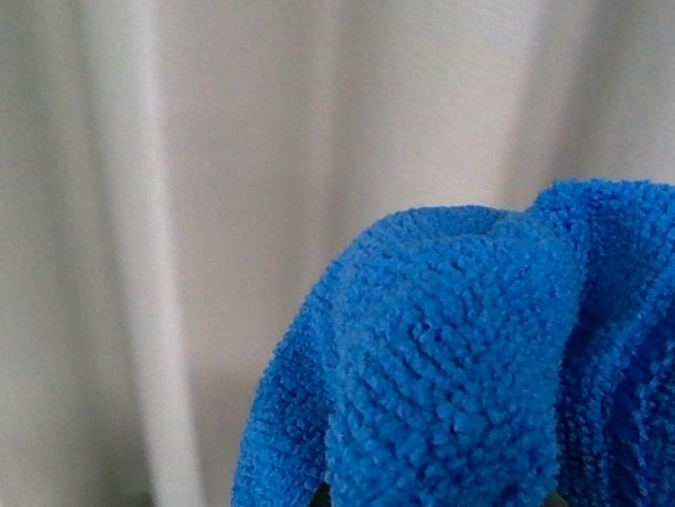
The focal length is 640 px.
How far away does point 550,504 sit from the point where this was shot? 7 cm
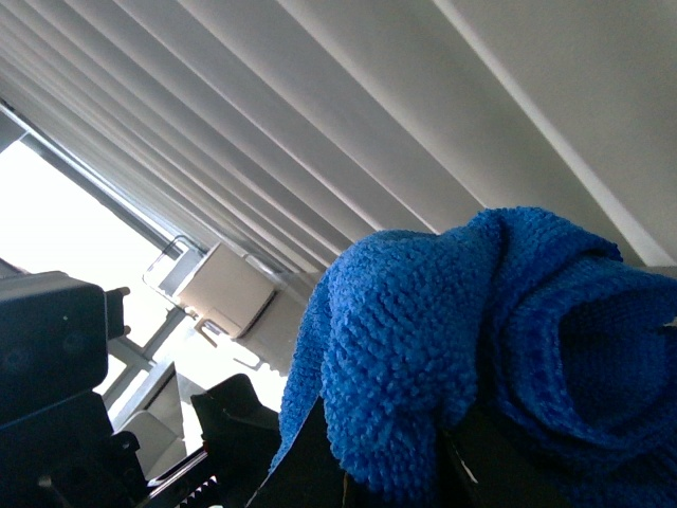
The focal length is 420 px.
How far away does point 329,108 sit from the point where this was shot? 52 cm
